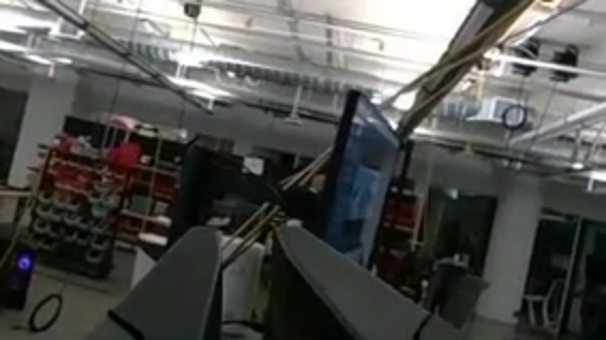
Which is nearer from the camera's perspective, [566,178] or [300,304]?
[300,304]

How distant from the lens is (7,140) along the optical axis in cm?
543.6

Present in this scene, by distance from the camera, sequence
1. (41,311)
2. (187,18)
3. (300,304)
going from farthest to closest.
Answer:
(187,18), (41,311), (300,304)

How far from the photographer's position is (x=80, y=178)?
18.806 feet

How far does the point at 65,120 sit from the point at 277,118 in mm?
1788

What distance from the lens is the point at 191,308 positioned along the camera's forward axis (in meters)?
0.08

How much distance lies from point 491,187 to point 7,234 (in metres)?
3.67

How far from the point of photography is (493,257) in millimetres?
5737

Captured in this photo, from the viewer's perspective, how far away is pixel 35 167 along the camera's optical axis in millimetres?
5556

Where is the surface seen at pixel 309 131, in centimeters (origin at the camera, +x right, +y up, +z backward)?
(3.2, 32.0, -577.0)

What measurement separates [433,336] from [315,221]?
969 millimetres

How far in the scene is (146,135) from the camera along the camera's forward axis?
18.784ft

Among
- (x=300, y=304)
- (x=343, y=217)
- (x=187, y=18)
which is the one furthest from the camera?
(x=187, y=18)

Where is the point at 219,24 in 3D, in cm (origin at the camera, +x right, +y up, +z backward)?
(-68.4, 118.2, -555.7)

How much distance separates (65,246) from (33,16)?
1.99m

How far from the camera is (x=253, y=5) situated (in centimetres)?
554.9

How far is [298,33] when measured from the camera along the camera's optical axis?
5.60 m

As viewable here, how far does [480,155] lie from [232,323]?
4509 mm

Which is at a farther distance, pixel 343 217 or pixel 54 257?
pixel 54 257

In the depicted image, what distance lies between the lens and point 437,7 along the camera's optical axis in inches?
198.66

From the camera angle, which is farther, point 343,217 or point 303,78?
point 303,78

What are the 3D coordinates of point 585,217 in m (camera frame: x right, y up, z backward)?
(2.125, -0.350, -5.761)

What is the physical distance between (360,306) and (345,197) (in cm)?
102.4
